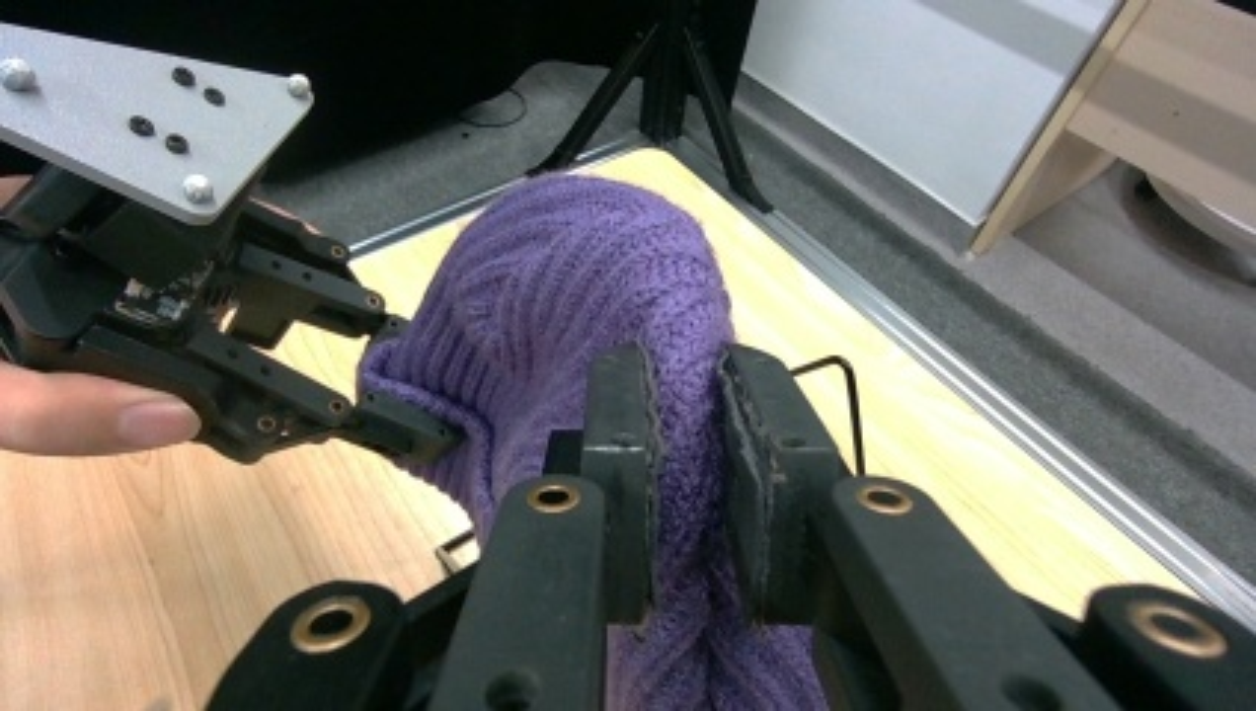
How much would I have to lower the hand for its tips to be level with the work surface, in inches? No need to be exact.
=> 11 inches.
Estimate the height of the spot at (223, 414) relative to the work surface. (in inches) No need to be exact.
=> 8 inches.
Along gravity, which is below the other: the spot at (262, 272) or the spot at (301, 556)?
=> The spot at (301, 556).
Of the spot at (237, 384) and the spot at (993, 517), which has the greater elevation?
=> The spot at (237, 384).
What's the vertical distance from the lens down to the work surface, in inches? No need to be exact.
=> 14 inches.
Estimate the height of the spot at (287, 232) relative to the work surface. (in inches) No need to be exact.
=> 8 inches.
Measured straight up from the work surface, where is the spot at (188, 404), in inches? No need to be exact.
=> 8 inches.
